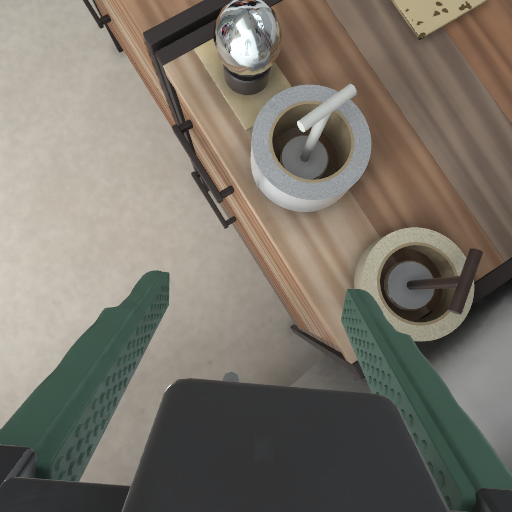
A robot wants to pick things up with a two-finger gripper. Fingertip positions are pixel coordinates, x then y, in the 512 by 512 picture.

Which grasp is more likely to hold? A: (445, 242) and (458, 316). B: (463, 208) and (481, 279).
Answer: A

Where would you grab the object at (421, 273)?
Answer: [[441, 240], [453, 326]]

